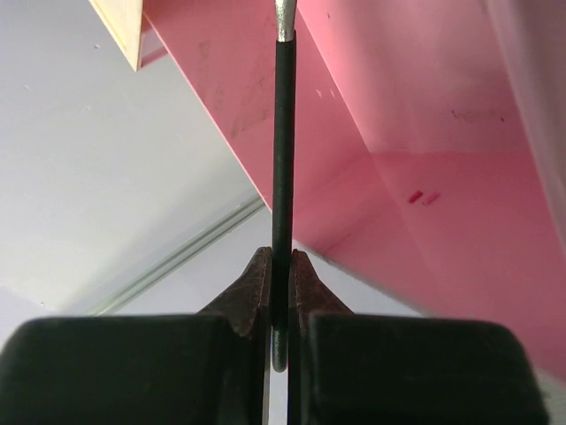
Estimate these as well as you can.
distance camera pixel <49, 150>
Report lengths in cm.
49.8 cm.
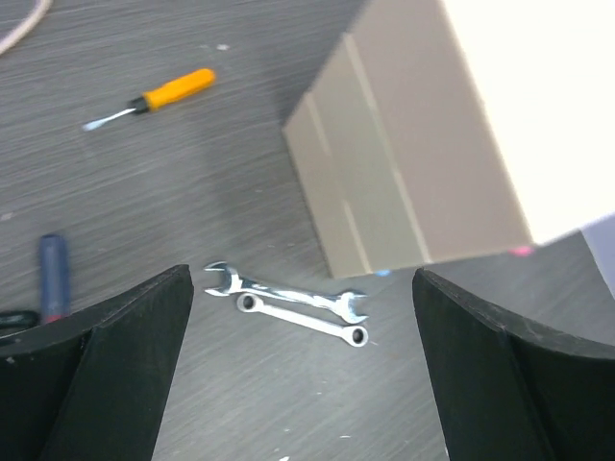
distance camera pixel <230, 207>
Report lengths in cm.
37.3 cm.
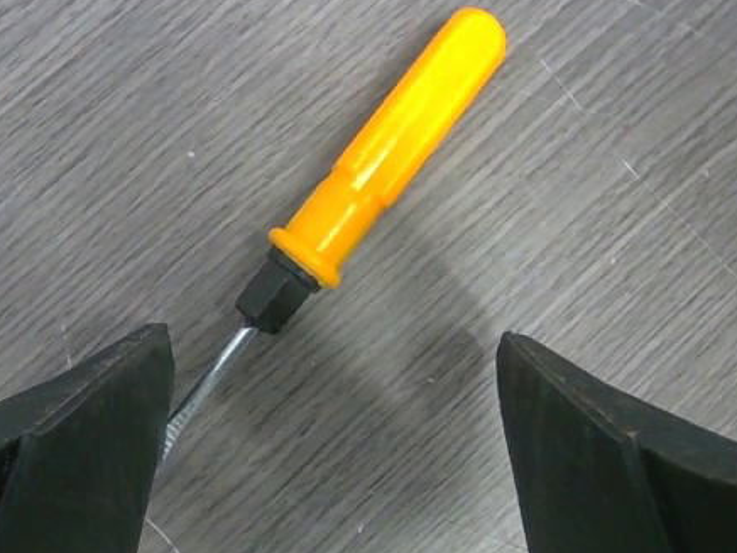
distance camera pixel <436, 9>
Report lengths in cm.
16.2 cm.
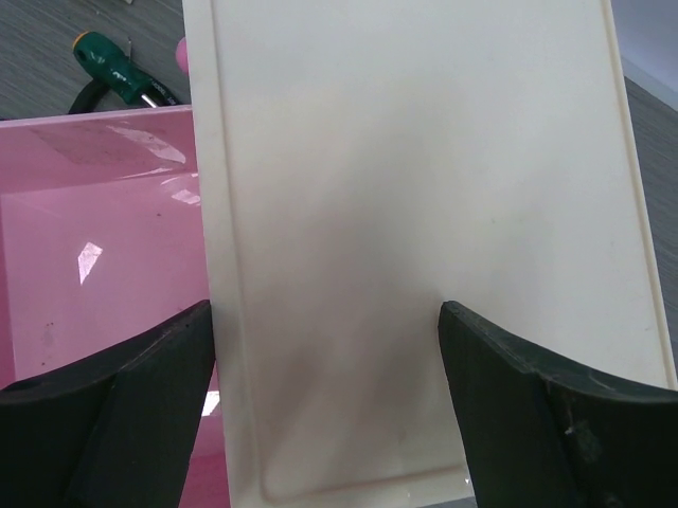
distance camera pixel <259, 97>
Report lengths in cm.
14.5 cm.
